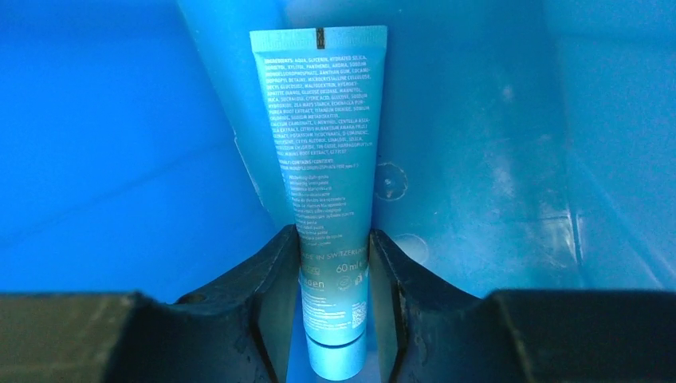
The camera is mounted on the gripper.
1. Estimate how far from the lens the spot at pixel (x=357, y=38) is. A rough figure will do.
roughly 99 mm
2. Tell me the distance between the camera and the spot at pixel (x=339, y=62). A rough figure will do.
roughly 100 mm
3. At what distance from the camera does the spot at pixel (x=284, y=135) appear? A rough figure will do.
roughly 111 mm
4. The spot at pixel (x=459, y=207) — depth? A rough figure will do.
roughly 137 mm
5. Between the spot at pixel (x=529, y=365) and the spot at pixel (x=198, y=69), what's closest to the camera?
the spot at pixel (x=529, y=365)
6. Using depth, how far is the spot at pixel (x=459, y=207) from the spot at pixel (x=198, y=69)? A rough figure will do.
roughly 123 mm
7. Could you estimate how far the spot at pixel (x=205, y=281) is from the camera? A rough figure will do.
roughly 136 mm
